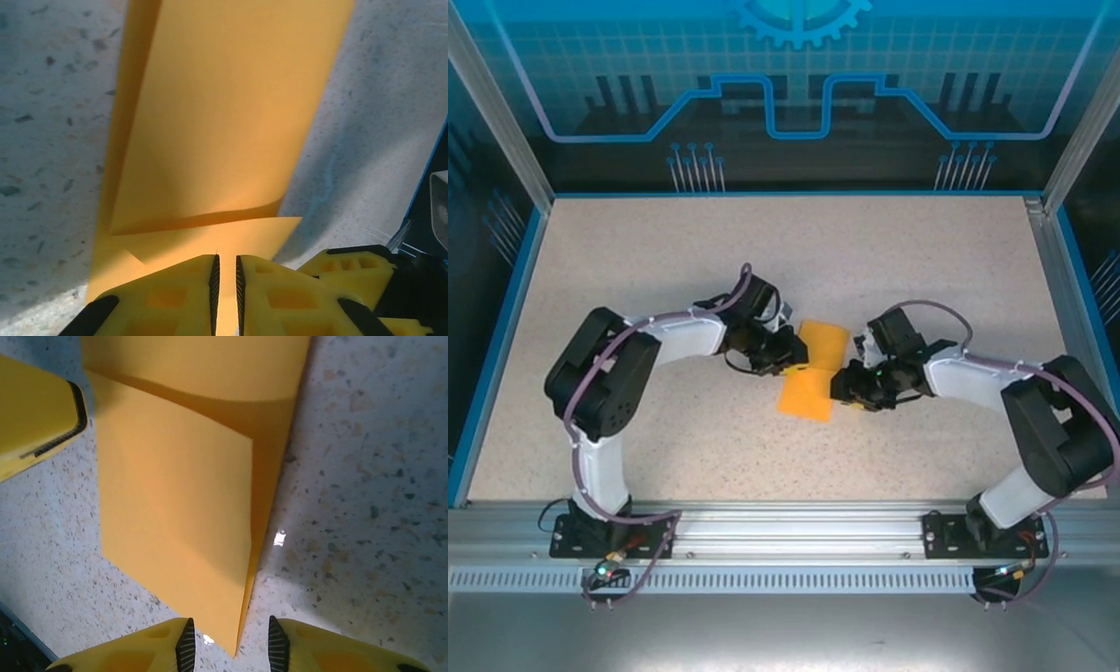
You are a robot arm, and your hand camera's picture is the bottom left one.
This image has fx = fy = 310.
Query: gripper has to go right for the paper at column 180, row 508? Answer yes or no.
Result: no
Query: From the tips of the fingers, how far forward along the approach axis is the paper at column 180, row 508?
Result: about 4.4 cm
